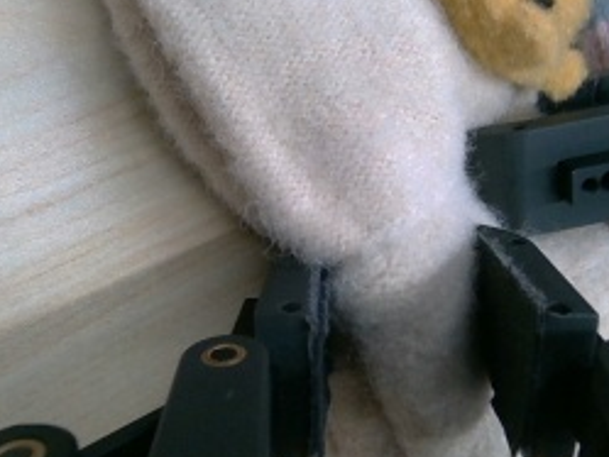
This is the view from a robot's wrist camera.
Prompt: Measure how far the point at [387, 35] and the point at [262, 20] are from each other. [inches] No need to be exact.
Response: Somewhere around 1 in.

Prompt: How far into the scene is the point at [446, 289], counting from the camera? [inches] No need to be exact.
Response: Maybe 3 in.

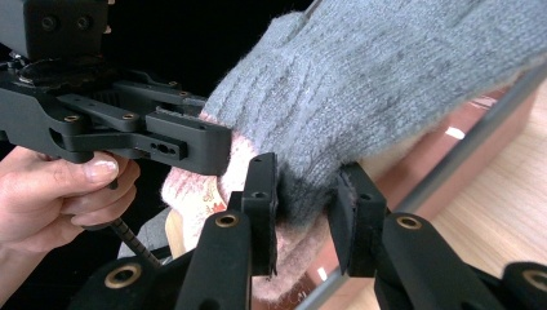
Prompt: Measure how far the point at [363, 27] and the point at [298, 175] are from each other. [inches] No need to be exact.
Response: Somewhere around 2 in.

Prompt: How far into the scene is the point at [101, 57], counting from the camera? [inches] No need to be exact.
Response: Maybe 7 in.

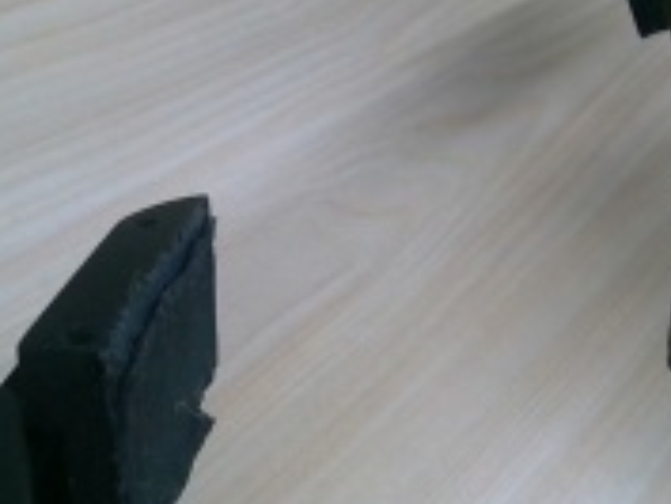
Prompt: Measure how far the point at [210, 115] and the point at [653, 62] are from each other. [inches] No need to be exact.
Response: Somewhere around 9 in.

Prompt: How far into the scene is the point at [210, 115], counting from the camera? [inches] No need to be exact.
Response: Maybe 11 in.

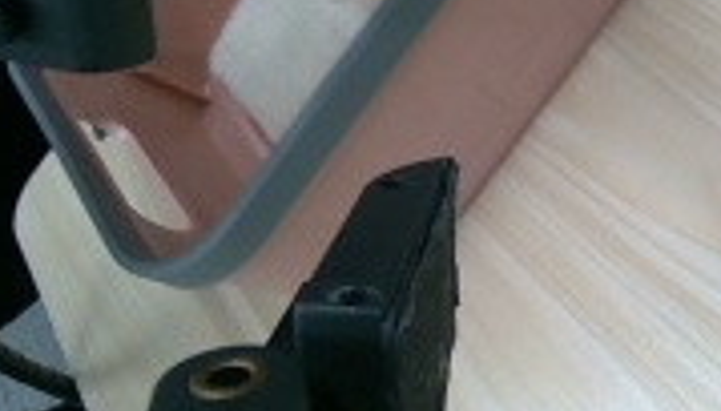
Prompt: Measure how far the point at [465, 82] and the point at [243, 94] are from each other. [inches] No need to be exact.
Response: Somewhere around 4 in.

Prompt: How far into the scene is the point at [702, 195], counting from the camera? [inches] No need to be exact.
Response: Maybe 10 in.

